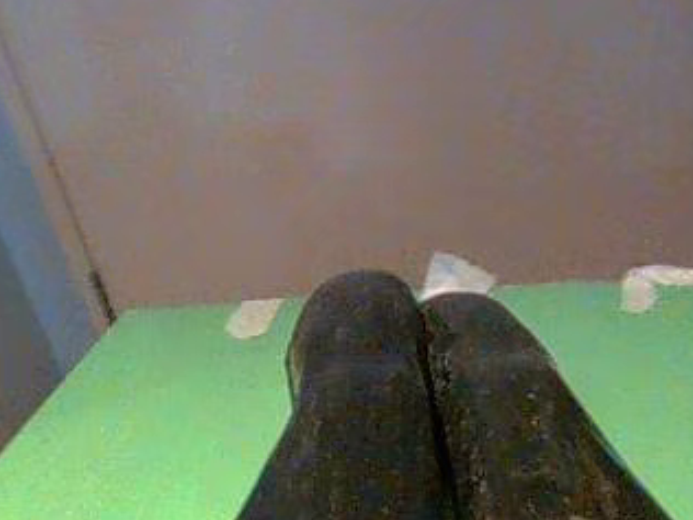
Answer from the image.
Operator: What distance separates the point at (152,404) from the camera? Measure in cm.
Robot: Somewhere near 52.2 cm.
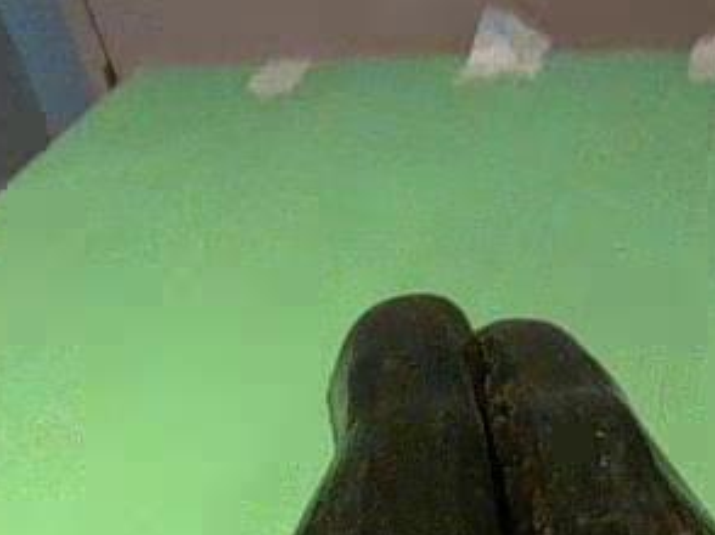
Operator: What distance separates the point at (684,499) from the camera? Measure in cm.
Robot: Somewhere near 6.6 cm.
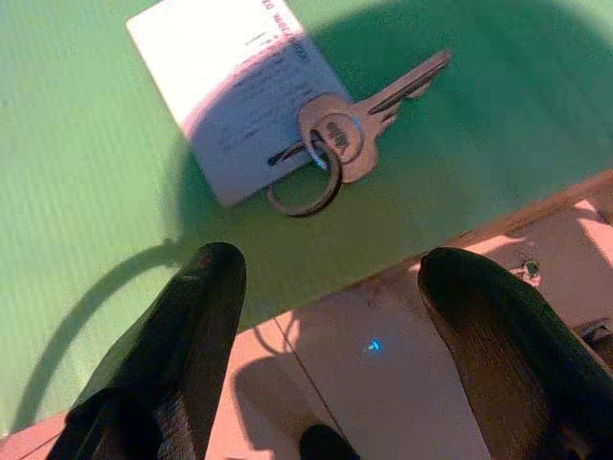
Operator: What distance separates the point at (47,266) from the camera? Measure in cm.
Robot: Somewhere near 15.1 cm.
